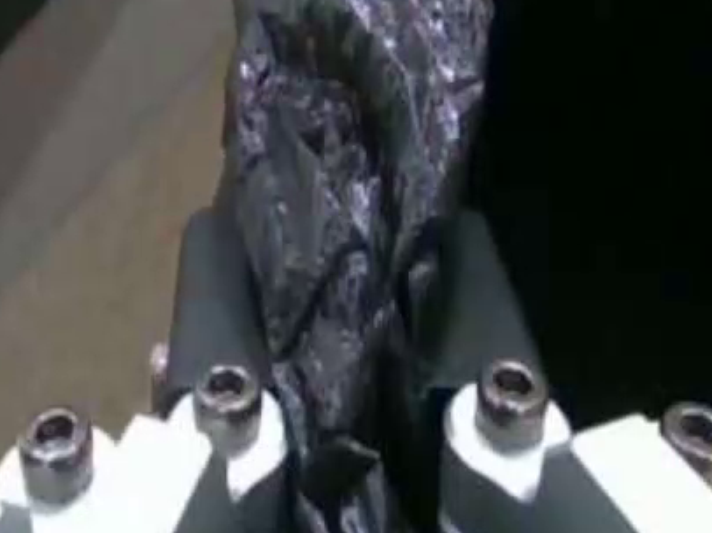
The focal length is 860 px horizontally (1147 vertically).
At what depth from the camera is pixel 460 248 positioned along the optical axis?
0.396ft

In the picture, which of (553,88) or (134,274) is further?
(134,274)

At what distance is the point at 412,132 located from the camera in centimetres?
10.9

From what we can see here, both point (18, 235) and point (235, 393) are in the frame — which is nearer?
point (235, 393)

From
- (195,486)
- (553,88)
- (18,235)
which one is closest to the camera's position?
(195,486)

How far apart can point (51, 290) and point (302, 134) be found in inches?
19.09

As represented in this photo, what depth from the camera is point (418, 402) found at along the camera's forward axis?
107 millimetres

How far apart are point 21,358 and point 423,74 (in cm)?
49.1

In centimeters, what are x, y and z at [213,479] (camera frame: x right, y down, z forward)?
(-1.5, 1.7, 9.2)

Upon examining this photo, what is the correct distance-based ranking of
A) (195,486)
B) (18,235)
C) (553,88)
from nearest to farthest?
1. (195,486)
2. (553,88)
3. (18,235)

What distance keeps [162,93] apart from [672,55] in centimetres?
46.0

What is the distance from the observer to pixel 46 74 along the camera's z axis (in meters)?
0.501

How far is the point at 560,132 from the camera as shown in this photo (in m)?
0.206

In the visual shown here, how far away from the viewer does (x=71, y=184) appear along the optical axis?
554 mm

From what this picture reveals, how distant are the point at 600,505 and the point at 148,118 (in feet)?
1.807

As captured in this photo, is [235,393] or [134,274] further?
[134,274]

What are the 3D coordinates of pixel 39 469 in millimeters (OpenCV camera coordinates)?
(-34, 17, 92)

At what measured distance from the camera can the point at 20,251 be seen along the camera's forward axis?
534 mm

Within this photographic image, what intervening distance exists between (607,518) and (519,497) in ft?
0.042

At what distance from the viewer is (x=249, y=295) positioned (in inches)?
4.53

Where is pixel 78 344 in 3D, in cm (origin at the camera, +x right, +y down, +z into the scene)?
(-18.1, 3.8, 54.6)

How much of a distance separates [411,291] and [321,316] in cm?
1.1

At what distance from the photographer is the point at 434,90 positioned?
0.110 m
